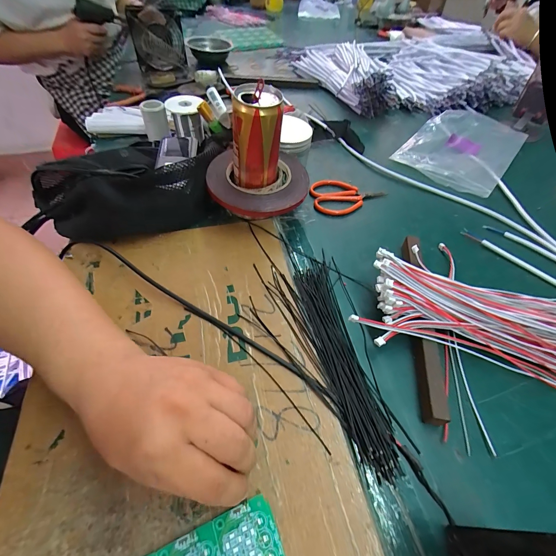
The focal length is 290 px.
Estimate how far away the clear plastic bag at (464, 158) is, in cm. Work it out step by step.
Endpoints: (390, 159), (526, 135)
Physical size ≈ 25.6 cm
Size in pixels = sqrt((526 - 390)^2 + (159 - 135)^2) = 138 px
Depth = focal length * physical size / size in pixels = 290 * 25.6 / 138 = 53.8 cm
